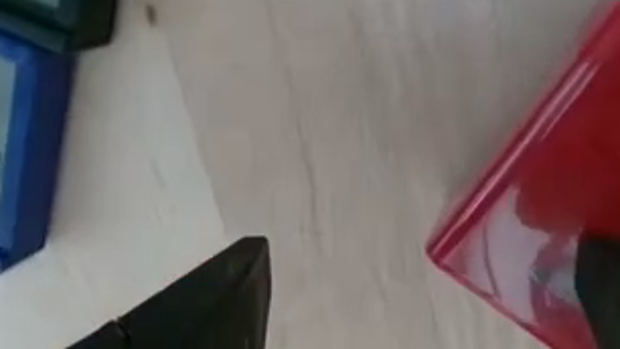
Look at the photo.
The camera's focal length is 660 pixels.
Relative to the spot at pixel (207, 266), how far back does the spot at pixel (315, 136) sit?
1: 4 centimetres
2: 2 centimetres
1
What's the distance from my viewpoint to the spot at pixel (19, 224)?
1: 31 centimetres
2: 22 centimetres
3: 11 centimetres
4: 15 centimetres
4
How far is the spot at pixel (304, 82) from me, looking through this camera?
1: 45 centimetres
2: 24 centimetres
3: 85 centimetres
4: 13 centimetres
4
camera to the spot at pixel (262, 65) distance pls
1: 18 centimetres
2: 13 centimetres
2
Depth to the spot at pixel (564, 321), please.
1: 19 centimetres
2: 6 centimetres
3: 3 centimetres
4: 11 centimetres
4
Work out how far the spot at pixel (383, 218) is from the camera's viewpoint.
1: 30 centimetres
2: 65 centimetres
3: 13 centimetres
3
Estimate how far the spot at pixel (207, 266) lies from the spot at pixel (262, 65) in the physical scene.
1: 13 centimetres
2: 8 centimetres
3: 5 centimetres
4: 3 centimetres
3
